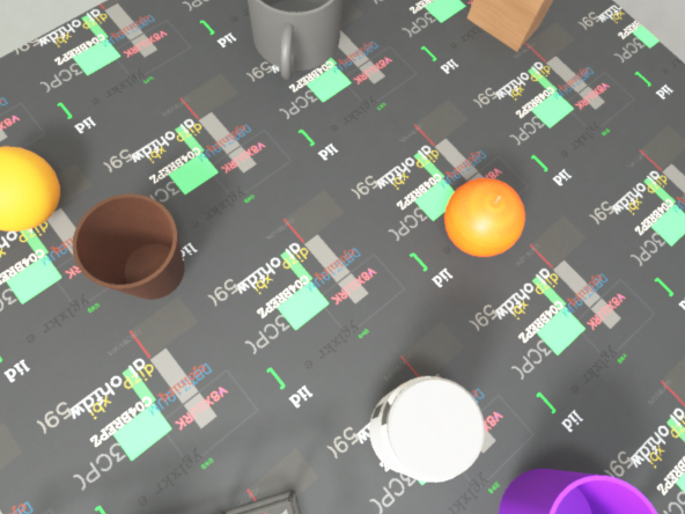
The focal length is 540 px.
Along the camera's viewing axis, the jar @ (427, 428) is 35.5 centimetres out.
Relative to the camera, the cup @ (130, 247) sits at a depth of 48.4 centimetres.
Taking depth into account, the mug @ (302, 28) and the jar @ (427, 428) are 37.3 centimetres apart.
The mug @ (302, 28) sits 51.1 centimetres from the camera.
